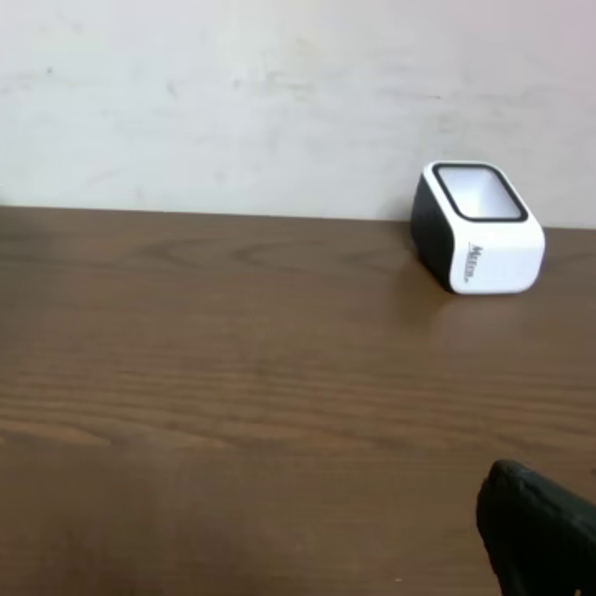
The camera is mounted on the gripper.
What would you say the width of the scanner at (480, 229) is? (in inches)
5 in
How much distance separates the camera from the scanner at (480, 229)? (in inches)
18 in
